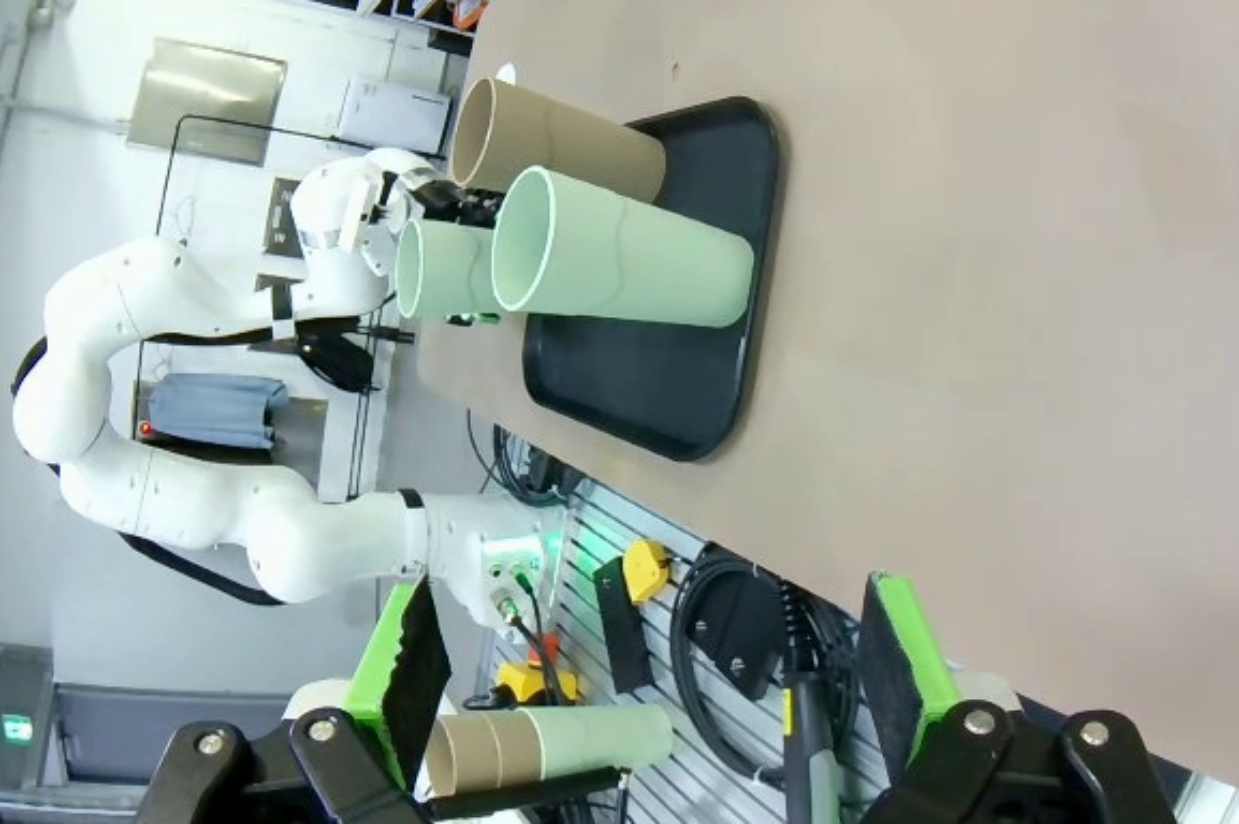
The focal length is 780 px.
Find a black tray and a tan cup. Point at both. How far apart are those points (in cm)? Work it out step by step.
Black tray: at (662, 385), depth ~ 59.3 cm
Tan cup: at (514, 127), depth ~ 53.2 cm
Gap in the image plane ~ 21.3 cm
Depth gap = 59.3 - 53.2 = 6.1 cm
Total distance = sqrt(gap in the image plane**2 + depth gap**2) = sqrt(21.3**2 + 6.1**2) = 22.2 cm
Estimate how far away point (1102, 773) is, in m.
0.080
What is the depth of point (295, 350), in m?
3.946
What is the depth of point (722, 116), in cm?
55.2
